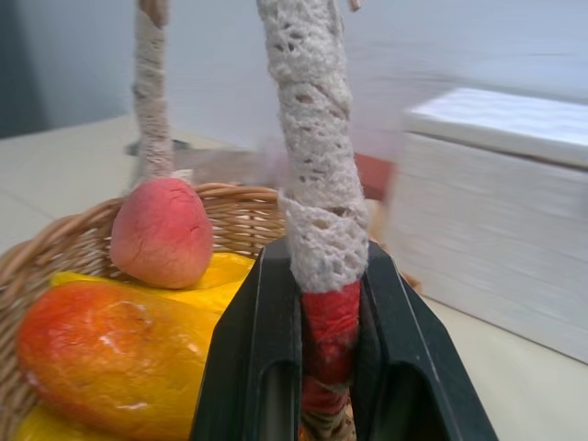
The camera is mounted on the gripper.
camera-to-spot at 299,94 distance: 6.1 centimeters
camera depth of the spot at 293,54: 6.1 centimeters
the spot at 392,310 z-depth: 6.1 centimeters
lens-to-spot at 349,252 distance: 6.2 centimeters
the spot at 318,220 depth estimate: 6.0 centimeters
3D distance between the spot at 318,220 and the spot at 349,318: 1.9 centimeters
